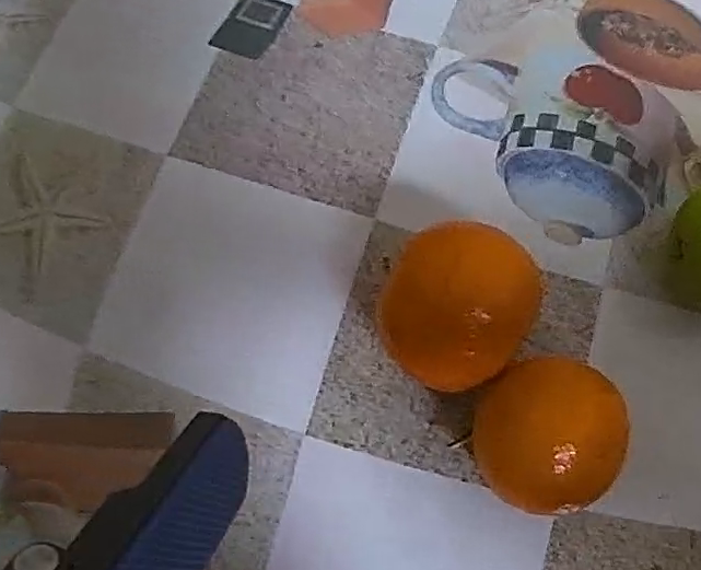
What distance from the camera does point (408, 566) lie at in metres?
0.15

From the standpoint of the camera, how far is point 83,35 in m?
0.21

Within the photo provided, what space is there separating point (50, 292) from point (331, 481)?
9.5 cm

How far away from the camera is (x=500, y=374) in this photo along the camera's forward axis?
0.15 metres

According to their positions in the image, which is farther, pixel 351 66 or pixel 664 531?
pixel 351 66

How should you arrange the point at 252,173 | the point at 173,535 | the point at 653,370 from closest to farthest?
the point at 173,535 < the point at 653,370 < the point at 252,173

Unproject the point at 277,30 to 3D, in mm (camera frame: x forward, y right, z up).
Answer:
(202, -26, 79)

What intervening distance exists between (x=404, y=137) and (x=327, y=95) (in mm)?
27

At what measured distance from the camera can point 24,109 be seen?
7.86 inches

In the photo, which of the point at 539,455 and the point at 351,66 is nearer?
the point at 539,455

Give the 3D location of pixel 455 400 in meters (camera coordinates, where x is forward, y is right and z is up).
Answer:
(0.167, 0.026, -0.029)

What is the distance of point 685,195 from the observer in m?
0.18

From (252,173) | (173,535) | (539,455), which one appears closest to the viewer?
(173,535)

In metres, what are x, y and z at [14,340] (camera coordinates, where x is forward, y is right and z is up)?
(0.177, -0.098, -0.018)

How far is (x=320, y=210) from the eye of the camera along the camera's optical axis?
184 mm

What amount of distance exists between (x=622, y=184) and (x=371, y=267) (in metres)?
0.08

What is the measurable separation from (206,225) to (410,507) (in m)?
0.09

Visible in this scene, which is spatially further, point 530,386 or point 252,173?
point 252,173

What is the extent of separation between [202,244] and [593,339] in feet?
0.36

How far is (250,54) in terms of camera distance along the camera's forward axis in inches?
7.87

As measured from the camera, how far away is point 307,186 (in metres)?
0.19

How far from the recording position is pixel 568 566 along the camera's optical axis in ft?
0.50

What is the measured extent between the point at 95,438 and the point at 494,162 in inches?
5.31
